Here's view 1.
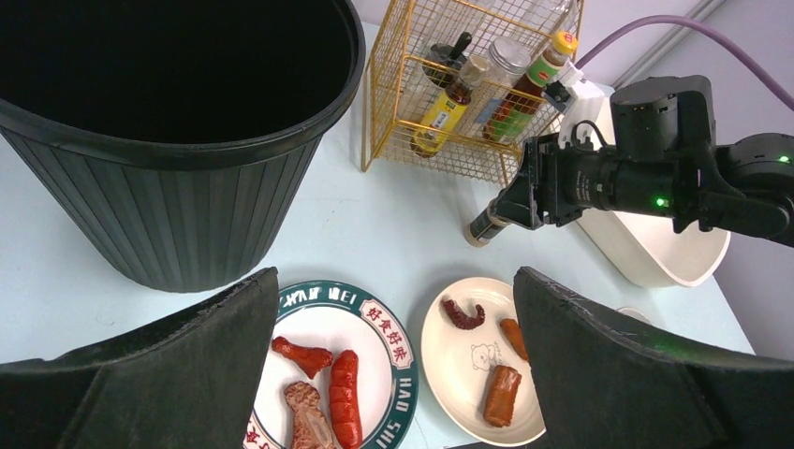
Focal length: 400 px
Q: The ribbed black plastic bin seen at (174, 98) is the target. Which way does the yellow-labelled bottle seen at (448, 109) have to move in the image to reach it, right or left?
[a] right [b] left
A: b
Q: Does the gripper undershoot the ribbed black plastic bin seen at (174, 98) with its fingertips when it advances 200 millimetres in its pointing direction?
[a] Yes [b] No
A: a
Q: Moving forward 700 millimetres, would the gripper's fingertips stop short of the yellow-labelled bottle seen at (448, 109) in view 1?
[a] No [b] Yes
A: a
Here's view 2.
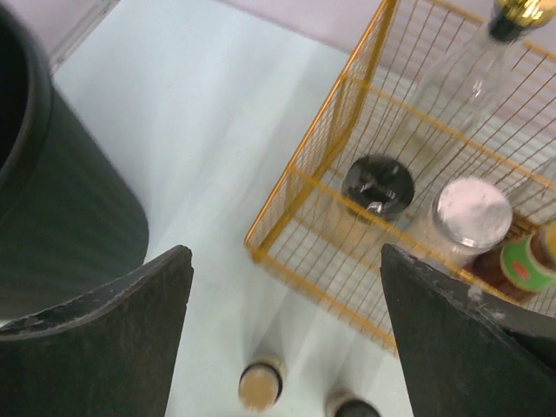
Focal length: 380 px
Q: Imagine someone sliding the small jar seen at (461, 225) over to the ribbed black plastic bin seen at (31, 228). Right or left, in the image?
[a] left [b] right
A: a
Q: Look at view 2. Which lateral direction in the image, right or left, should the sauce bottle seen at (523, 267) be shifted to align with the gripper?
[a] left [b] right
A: a
